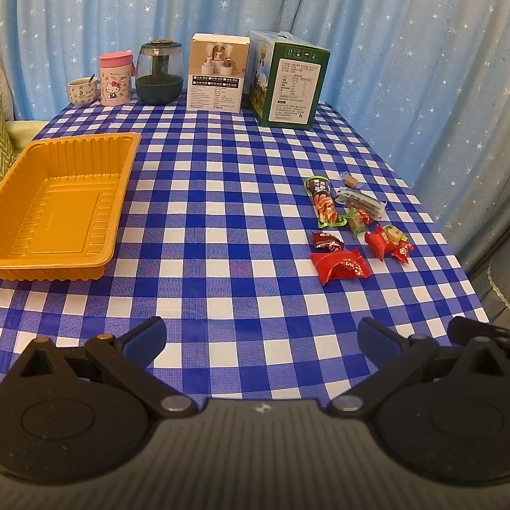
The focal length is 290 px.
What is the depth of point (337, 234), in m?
0.434
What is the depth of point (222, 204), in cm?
43.6
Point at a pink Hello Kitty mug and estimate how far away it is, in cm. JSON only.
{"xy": [115, 80], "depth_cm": 59.3}
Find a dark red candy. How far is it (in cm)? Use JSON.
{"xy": [325, 241], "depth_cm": 39.7}
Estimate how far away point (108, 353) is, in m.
0.077
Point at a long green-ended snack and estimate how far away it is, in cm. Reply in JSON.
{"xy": [323, 202], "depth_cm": 44.6}
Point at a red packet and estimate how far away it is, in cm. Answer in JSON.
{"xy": [341, 267], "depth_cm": 35.8}
